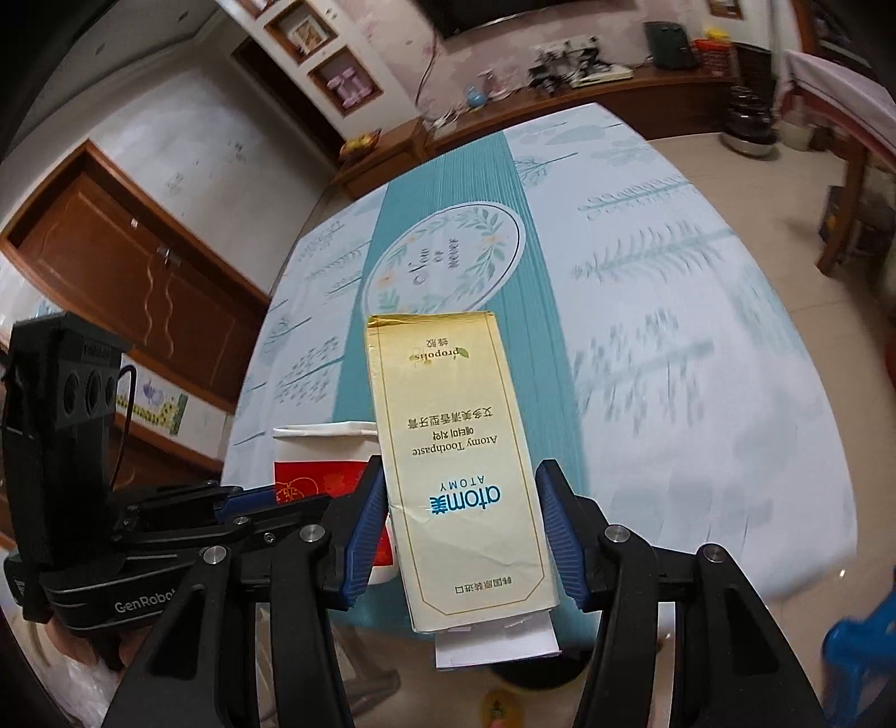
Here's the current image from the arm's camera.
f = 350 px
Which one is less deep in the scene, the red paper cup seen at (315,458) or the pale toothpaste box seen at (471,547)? It's the pale toothpaste box.
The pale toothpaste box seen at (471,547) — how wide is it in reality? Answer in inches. About 1.7in across.
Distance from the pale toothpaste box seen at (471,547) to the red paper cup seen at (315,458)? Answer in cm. My estimate is 9.4cm.
